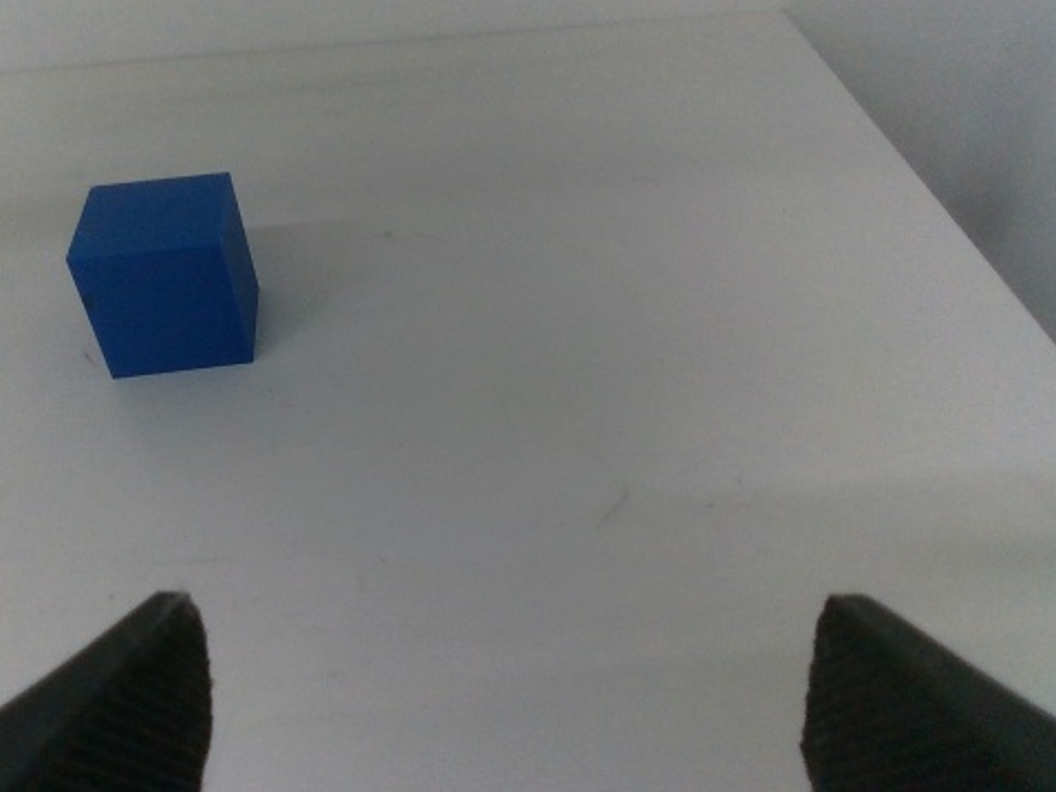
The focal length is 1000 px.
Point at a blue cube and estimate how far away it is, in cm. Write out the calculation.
Position in the image: (157, 259)
Edge pixels: (151, 182), (173, 368)
Apparent size = sqrt((173 - 151)^2 + (368 - 182)^2) = 187 px
Real size: about 6.9 cm
Distance from the camera = focal length * real size / apparent size = 1000 * 6.9 / 187 = 36.9 cm
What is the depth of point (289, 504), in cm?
31.4
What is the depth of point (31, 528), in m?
0.312
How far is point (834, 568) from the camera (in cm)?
28.2
